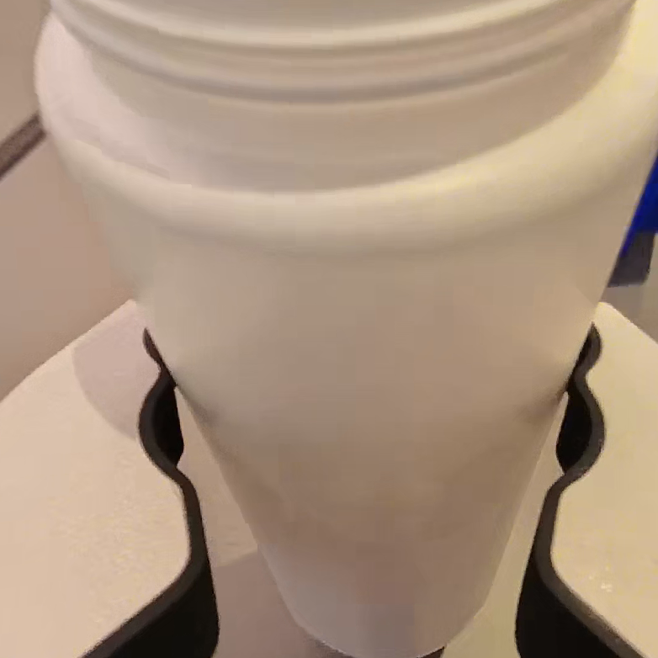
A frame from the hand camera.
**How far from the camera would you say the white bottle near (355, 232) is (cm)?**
6.2

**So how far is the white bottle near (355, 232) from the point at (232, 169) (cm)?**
1.2

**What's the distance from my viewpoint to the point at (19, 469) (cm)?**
8.7

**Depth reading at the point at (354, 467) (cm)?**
9.5

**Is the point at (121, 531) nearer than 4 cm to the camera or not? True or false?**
false

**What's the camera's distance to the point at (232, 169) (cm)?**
6.1

